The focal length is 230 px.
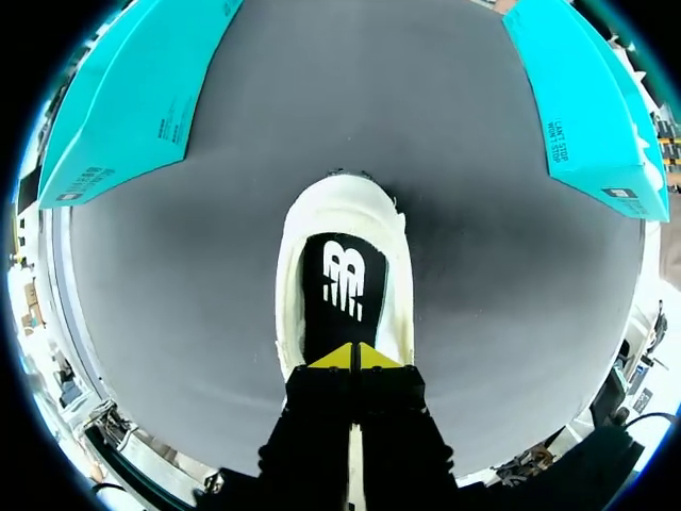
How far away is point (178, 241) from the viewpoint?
0.183 m

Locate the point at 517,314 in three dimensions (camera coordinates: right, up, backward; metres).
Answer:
(0.190, -0.062, -0.211)

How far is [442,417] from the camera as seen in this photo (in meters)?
0.239

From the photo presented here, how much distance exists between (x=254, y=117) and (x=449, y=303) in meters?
0.261

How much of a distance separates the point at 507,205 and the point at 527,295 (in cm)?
11.0

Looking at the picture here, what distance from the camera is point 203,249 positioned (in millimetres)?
186

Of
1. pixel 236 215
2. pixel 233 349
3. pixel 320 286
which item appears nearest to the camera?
pixel 320 286

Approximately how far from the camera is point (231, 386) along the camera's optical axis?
0.721ft

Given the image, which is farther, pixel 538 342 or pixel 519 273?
pixel 538 342

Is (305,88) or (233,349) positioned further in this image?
(233,349)

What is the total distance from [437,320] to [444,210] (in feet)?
0.350

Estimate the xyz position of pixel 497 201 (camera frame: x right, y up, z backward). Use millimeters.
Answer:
(138, 60, -185)

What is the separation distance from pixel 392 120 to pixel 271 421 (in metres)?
0.378

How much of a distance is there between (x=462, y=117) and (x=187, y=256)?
12.30 inches

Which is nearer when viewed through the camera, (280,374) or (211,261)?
(211,261)

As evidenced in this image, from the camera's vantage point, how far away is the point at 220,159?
17.0 cm

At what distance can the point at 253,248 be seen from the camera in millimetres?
187

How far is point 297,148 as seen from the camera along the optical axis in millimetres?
172

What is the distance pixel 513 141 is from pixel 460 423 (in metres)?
0.380

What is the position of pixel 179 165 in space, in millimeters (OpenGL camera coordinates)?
(-192, 104, -167)

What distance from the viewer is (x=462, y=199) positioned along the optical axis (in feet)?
0.603

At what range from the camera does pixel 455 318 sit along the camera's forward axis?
207 mm

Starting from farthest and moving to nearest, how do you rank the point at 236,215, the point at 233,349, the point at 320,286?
the point at 233,349, the point at 236,215, the point at 320,286
